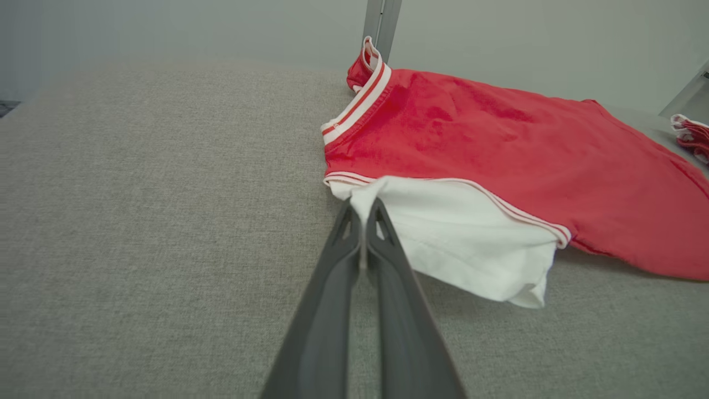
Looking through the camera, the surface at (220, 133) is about 23.9 centimeters away.
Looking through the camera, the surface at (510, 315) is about 16.8 centimeters away.
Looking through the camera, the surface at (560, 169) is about 26.2 centimeters away.
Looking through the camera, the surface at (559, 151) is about 28.7 centimeters away.
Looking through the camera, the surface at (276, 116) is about 26.7 centimeters away.
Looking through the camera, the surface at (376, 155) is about 22.9 centimeters away.
